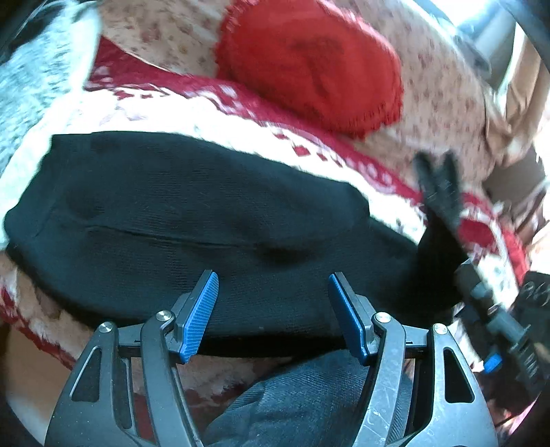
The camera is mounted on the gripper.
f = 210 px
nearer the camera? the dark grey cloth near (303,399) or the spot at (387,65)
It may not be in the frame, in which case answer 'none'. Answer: The dark grey cloth near (303,399) sits closer.
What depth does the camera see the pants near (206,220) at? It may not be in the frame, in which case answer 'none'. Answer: I'd say 0.13 m.
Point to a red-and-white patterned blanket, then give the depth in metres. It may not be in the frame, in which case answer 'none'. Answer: (241,113), 0.25 m
